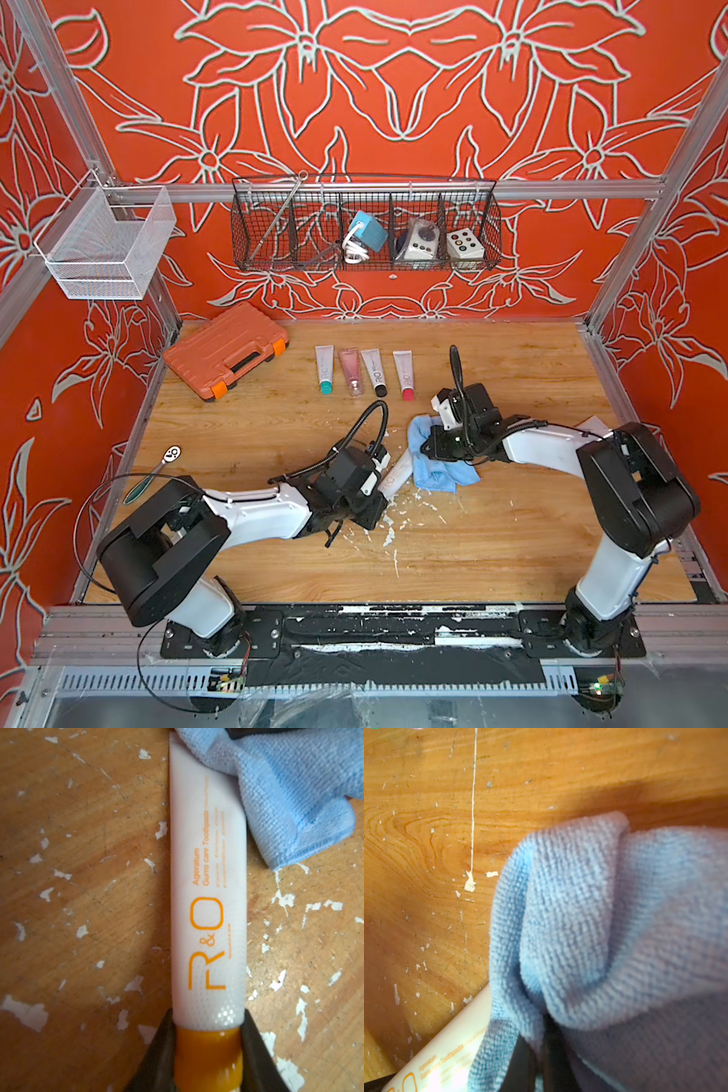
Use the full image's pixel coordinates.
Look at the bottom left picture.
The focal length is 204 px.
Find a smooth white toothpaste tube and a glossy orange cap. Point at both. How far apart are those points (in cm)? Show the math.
Smooth white toothpaste tube: at (208, 886), depth ≈ 8.7 cm
Glossy orange cap: at (208, 1056), depth ≈ 7.3 cm
Gap across the image ≈ 5.9 cm
Depth gap = 8.7 - 7.3 = 1.4 cm
Distance = √(gap across the image² + depth gap²) = √(5.9² + 1.4²) = 6.1 cm
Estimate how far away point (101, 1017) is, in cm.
8.9
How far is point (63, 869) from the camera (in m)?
0.09
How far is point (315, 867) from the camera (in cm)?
12.7
